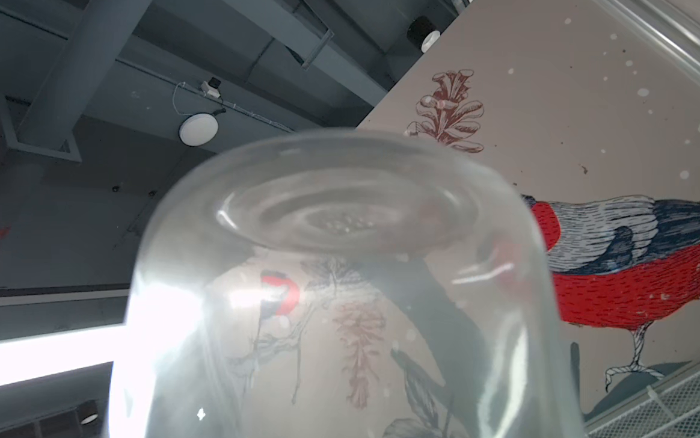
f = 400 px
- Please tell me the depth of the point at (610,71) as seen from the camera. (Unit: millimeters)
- About 583 mm from the camera.
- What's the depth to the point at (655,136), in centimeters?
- I'd say 55.5 cm.
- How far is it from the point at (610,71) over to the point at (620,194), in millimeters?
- It comes to 166 mm.
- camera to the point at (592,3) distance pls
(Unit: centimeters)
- The point at (592,3) sits about 59.5 cm away.
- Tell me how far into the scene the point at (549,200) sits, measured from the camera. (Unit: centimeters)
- I'd say 61.7 cm.
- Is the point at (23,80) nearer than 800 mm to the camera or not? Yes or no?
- no
